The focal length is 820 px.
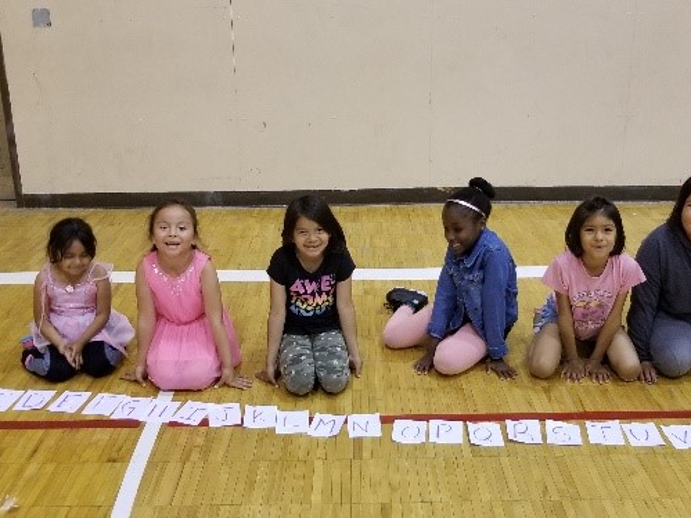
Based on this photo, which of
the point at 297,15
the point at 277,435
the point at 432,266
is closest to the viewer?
the point at 277,435

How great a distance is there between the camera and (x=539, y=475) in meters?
2.61

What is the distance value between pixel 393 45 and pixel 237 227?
5.46 feet

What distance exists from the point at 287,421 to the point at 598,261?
1331 mm

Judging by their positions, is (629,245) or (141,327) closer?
(141,327)

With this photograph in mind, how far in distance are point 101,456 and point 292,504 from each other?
28.5 inches

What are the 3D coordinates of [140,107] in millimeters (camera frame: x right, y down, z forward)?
(-1431, -1061, 5784)

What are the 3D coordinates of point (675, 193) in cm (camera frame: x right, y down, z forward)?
(242, -48, 589)

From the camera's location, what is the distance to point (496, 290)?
3154 millimetres

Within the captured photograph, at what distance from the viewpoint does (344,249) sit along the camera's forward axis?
3.20 metres

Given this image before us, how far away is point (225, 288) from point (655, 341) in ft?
7.16

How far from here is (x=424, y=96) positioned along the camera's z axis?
5754 millimetres

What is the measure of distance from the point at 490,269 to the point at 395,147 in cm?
289

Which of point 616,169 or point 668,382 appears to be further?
point 616,169

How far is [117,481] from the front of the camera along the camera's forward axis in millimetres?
2640

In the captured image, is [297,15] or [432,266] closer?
[432,266]

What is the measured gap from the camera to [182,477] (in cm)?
266

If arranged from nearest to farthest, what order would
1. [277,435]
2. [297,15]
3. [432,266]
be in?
[277,435] < [432,266] < [297,15]

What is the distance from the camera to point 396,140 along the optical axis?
5864mm

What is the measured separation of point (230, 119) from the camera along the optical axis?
19.1 ft

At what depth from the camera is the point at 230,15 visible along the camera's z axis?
5597 mm

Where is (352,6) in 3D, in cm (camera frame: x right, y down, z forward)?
(5, -173, 558)

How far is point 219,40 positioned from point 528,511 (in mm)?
4166
